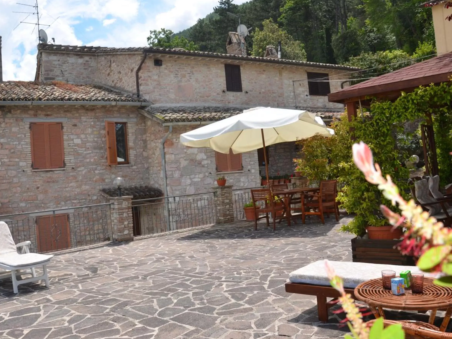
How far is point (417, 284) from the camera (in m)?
3.31
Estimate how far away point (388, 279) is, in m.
3.41
